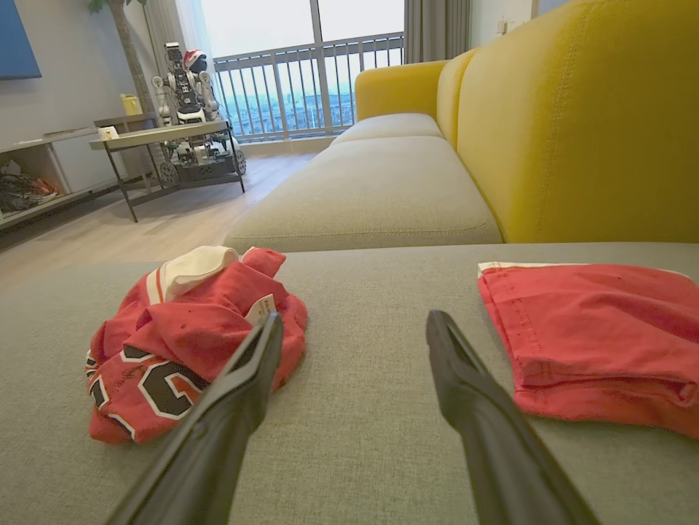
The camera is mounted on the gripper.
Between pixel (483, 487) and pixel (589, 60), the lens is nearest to pixel (483, 487).
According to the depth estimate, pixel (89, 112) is 2.90 meters from the camera.
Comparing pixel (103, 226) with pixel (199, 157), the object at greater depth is pixel (199, 157).
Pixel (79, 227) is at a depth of 2.23 meters.
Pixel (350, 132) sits 2.10 meters from the camera.
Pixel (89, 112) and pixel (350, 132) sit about 2.28 meters from each other.
